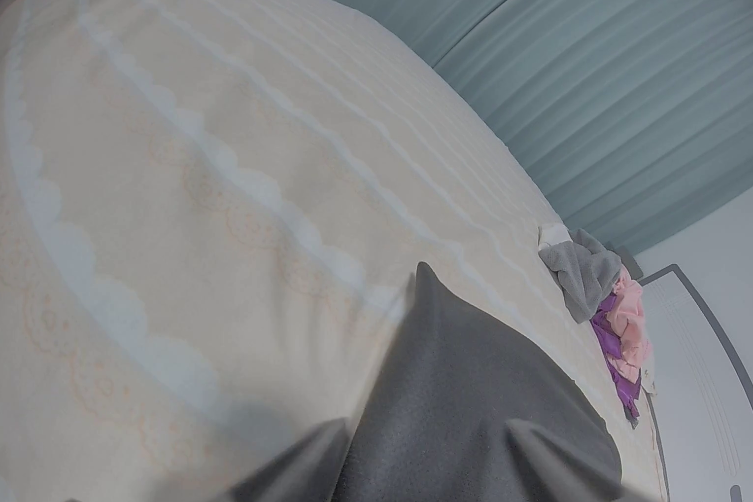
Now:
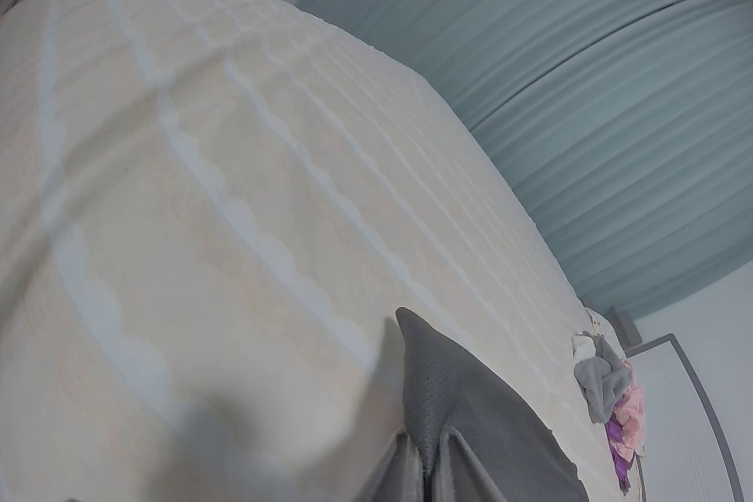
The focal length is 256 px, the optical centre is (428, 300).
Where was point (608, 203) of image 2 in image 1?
[589, 128]
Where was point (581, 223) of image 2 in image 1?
[563, 152]
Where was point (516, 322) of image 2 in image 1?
[410, 139]
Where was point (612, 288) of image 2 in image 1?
[605, 221]
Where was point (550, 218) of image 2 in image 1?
[528, 149]
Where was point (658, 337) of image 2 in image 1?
[660, 269]
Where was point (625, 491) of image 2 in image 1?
[633, 422]
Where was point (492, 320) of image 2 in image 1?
[352, 110]
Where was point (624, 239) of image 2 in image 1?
[611, 166]
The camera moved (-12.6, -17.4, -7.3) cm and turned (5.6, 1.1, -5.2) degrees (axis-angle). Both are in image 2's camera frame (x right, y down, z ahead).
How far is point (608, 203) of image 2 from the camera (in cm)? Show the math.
In image 1: (589, 128)
Lens distortion: too large to triangulate
Depth by eye ~ 125.5 cm
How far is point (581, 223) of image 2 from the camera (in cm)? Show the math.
In image 1: (563, 152)
Lens distortion: too large to triangulate
Depth by eye ~ 137.2 cm
